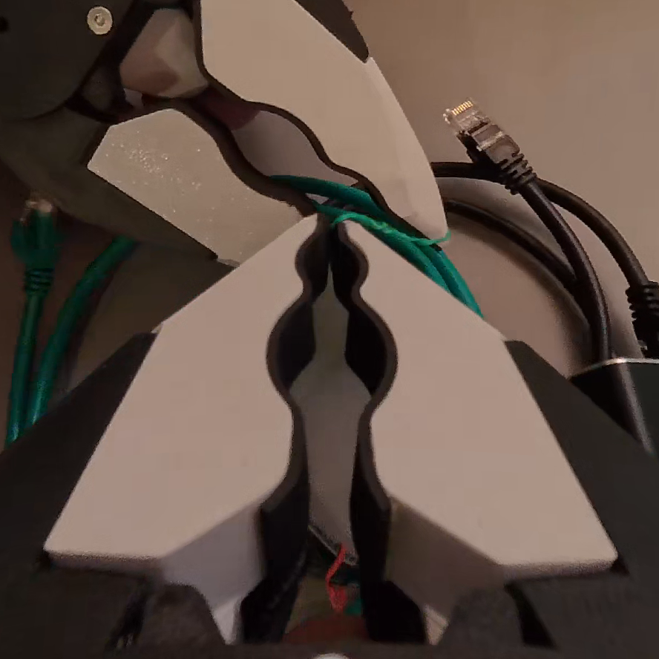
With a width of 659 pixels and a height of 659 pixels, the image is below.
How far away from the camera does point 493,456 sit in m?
0.077

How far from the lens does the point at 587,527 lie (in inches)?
2.73

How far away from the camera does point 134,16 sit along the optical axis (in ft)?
0.461

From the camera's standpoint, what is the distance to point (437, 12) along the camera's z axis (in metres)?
0.257

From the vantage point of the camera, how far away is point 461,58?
0.247 m

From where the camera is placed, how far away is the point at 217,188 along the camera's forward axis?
0.508 ft
